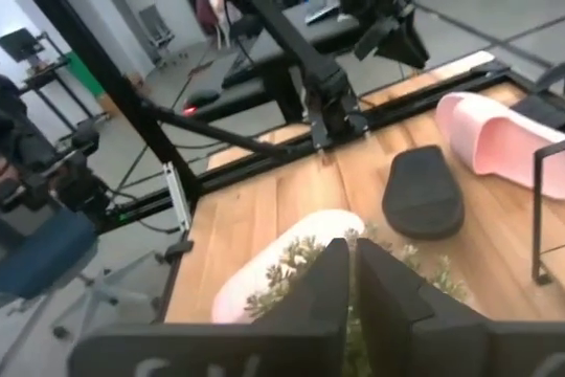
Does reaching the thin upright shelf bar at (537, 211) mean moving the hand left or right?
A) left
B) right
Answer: B
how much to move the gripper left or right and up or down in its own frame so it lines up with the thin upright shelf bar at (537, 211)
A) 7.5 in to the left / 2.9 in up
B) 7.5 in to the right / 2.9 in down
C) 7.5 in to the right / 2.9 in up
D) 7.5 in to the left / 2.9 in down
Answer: B
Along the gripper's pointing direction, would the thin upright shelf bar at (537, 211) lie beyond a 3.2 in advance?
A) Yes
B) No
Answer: A
